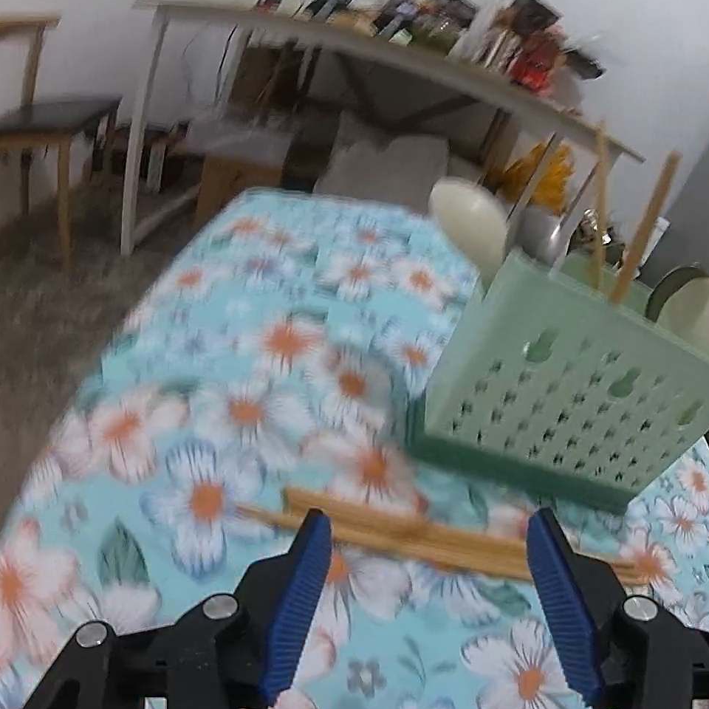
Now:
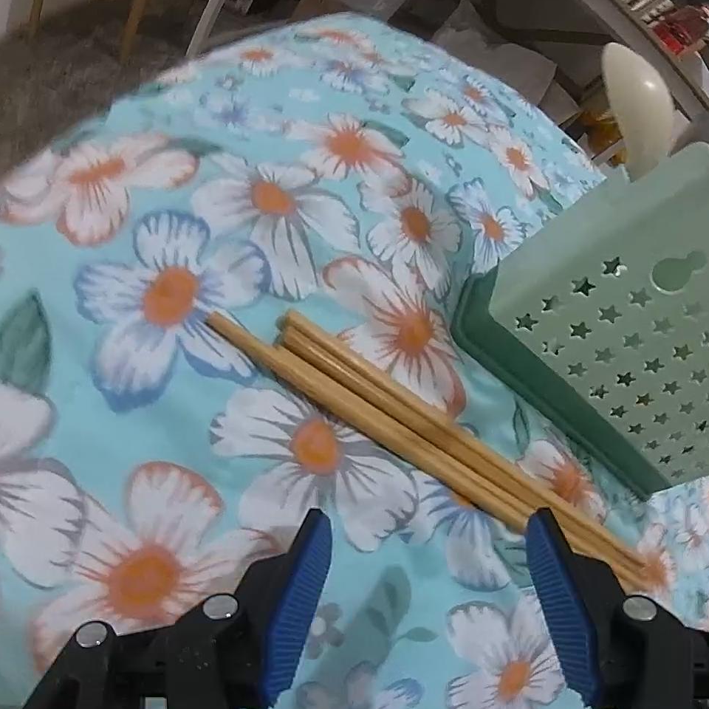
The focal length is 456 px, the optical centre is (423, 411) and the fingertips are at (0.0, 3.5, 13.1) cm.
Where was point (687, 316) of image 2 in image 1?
[567, 372]
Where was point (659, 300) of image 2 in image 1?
[539, 372]
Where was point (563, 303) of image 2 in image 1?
[474, 404]
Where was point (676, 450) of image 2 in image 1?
[623, 466]
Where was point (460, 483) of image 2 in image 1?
[441, 556]
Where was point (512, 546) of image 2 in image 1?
[496, 590]
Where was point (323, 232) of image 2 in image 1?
[289, 420]
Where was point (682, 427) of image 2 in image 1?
[615, 449]
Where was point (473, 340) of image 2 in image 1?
[424, 451]
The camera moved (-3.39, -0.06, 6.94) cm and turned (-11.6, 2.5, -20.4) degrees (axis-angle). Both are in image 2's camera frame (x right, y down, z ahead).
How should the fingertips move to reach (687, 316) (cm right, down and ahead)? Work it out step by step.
Same point in image 1: (567, 372)
Lens distortion: too large to triangulate
Depth by eye ~ 16.7 cm
Right of the camera ~ 11.2 cm
Down from the camera ~ -4.1 cm
From the fingertips = (right, down, depth) - fingertips = (11.2, -4.1, 16.7) - (0.0, 3.5, 13.1) = (11.2, -7.6, 3.6) cm
Between the fingers? no
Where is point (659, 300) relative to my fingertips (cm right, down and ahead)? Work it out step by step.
Same point in image 1: (539, 372)
Lens distortion: too large to triangulate
Depth by eye ~ 16.6 cm
Right of the camera ~ 9.7 cm
Down from the camera ~ -4.6 cm
From the fingertips = (right, down, depth) - fingertips = (9.7, -4.6, 16.6) - (0.0, 3.5, 13.1) = (9.7, -8.1, 3.5) cm
Between the fingers? no
